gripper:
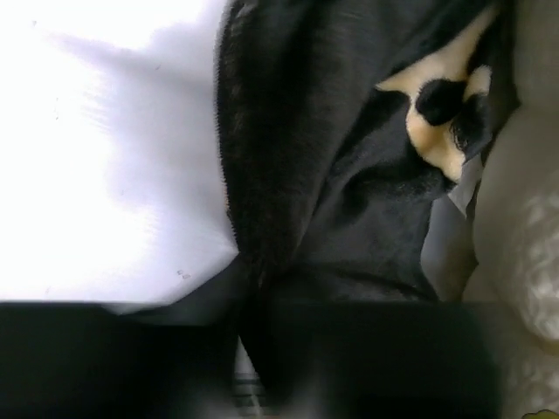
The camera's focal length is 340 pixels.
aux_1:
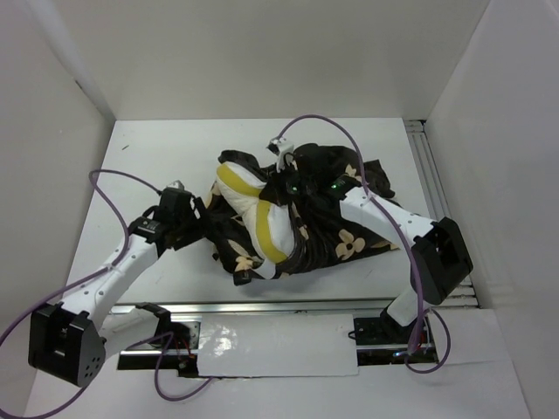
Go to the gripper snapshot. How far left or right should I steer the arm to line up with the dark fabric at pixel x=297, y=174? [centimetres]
Right by 1.5cm.
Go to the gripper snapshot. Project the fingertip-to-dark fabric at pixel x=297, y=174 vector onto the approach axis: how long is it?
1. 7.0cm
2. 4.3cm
2
